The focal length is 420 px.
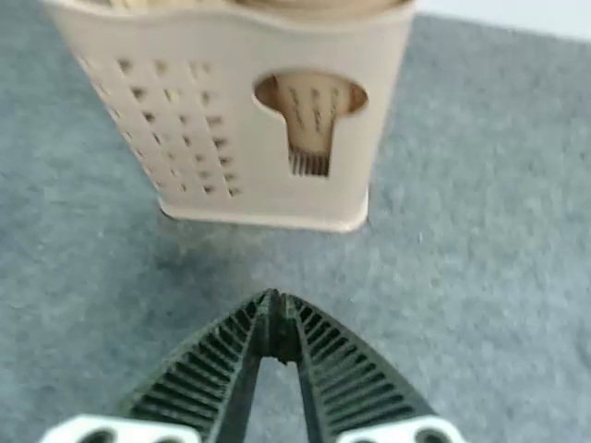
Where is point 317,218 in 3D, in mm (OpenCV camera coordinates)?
(7, -2, 270)

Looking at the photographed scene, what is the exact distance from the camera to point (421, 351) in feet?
0.774

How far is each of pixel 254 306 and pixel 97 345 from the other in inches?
6.37

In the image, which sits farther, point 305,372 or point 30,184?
point 30,184

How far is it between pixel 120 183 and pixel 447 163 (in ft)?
0.775

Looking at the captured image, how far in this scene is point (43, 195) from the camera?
291 mm

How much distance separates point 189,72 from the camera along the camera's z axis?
171 millimetres

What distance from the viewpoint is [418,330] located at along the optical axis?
24.2 cm

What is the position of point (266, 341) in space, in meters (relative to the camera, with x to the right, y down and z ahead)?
(-0.011, 0.034, 0.119)

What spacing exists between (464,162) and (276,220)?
14.6cm

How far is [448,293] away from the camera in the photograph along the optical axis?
0.835 feet

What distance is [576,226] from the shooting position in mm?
280

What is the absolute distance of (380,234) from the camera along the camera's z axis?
0.906 feet

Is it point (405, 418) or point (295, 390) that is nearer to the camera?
point (405, 418)

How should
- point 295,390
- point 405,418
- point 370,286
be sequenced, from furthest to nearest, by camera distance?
point 370,286 > point 295,390 > point 405,418

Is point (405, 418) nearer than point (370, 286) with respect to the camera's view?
Yes

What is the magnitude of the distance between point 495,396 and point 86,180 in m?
0.295

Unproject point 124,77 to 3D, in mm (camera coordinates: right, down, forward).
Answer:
(-77, -61, 177)

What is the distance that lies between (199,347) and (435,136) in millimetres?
270

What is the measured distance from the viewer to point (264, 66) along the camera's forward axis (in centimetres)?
16.4

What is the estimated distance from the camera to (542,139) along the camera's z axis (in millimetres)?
319

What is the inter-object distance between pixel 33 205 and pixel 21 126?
0.080 m

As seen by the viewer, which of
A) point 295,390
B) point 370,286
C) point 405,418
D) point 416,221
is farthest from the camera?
point 416,221
